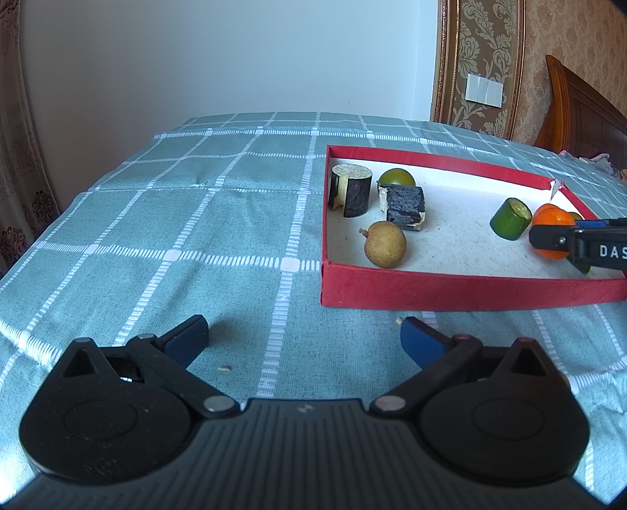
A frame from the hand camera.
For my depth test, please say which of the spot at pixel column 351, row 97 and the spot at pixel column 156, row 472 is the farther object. the spot at pixel column 351, row 97
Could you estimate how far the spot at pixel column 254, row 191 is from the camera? 10.8 in
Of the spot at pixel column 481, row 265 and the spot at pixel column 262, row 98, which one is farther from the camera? the spot at pixel column 262, row 98
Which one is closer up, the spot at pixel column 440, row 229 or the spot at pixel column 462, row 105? the spot at pixel column 440, row 229
